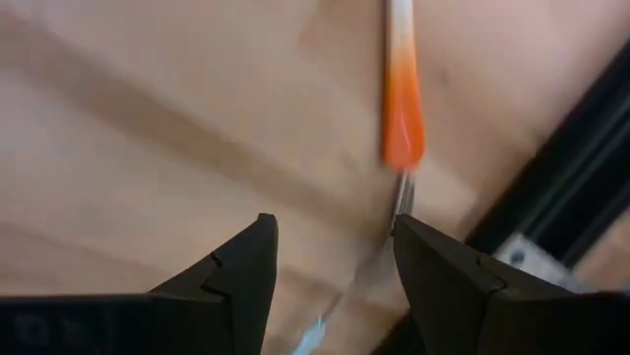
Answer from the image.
Q: What is the remaining forward travel for the fingers to reach the orange-handled utensil near (x=403, y=108)? Report lengths in cm. Digits only.
A: 5.4
Q: Does the orange-handled utensil near (x=403, y=108) appear on the left or right relative to the tool tip?
A: right
